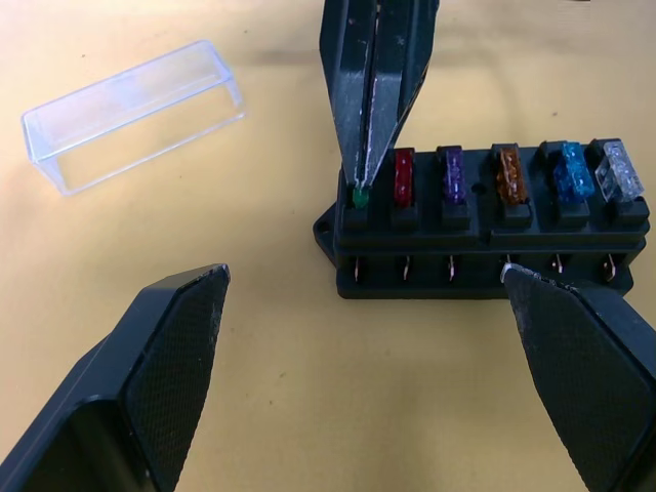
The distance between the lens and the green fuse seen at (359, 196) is 4.7 inches.
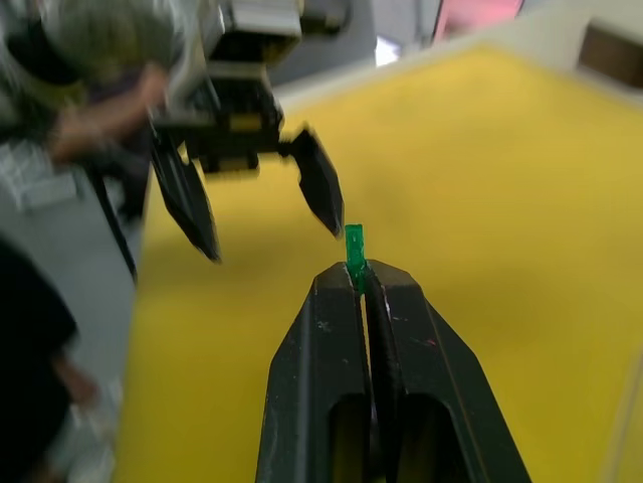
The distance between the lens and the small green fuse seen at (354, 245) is 3.9 inches.
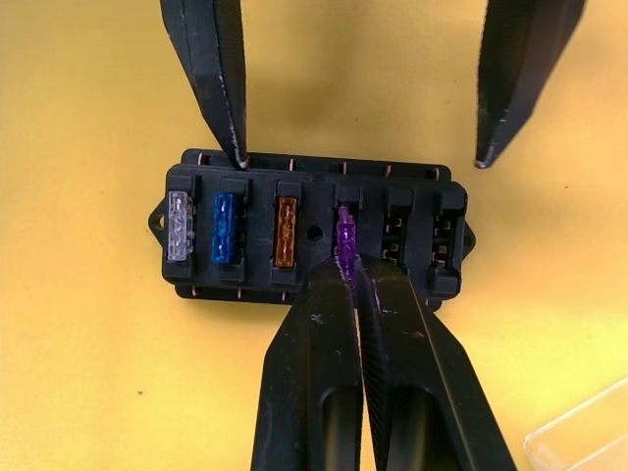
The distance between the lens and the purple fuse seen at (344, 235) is 4.3 inches.
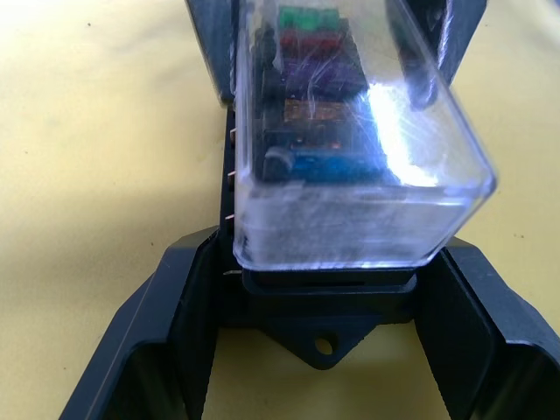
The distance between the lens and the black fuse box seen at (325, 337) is 3.2 inches.
